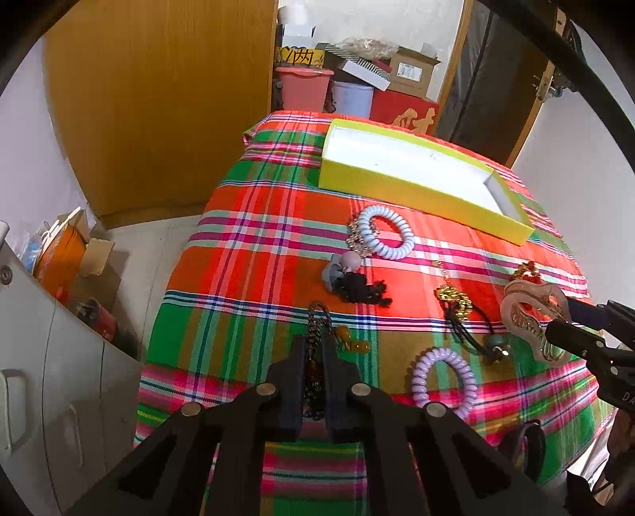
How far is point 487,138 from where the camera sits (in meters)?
1.453

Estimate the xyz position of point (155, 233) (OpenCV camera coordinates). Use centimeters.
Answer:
(-64.5, -17.8, 82.8)

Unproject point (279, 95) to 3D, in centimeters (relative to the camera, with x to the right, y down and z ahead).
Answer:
(-12.7, -65.2, 69.2)

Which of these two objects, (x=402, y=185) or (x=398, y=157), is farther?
(x=398, y=157)

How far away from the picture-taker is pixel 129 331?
594 millimetres

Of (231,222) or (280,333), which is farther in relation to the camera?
(231,222)

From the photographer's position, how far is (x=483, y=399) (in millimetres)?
127

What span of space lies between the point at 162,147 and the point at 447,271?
0.854 meters

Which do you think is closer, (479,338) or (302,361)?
(302,361)

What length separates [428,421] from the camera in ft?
0.183

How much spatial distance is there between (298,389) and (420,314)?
12.3 cm

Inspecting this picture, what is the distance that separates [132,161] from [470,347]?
3.244 feet

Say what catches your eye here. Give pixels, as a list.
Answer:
- dark braided hair tie [317,317]

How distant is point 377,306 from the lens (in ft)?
0.544

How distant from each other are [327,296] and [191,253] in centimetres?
11.0

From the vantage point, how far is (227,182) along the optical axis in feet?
0.755

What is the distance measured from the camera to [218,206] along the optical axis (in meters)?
0.206

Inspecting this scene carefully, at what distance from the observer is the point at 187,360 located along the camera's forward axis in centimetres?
12.7
